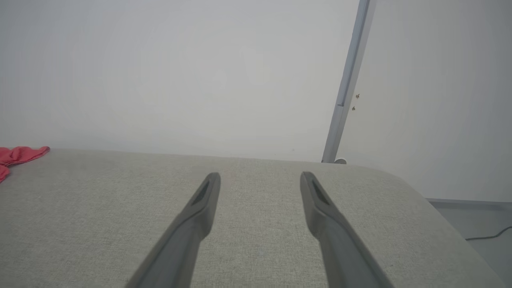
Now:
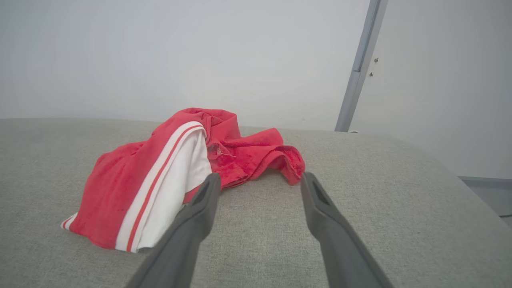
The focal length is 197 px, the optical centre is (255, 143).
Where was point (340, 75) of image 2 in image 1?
[325, 109]
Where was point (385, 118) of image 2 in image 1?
[369, 147]
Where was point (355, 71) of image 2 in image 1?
[339, 105]
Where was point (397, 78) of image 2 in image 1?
[377, 111]
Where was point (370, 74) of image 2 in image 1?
[353, 108]
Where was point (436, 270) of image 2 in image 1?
out of view
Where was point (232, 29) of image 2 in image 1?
[226, 69]
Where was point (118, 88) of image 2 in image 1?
[117, 120]
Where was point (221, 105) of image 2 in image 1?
[215, 137]
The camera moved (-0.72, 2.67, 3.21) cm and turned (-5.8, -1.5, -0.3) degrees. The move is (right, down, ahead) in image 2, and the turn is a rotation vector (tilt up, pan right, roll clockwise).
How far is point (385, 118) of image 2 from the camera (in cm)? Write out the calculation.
Match in image 1: (369, 147)
Lens distortion: small
Without the rotation = (369, 147) rotated by (5.8, 1.5, 0.3) degrees = (376, 128)
Disparity in y = 128 - 118 = 10 px
Pixels from centre = 128 - 143 = -15 px
Depth = (focal length * move down - pixels from centre * move ahead) / disparity = (197 * 2.67 - (-15) * 3.21) / 10 = (525.99 - (-48.15)) / 10 = 574.14 / 10 = 57.4 cm
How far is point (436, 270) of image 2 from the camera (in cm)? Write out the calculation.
Match in image 1: out of view, so can't triangulate
Depth: about 16.9 cm
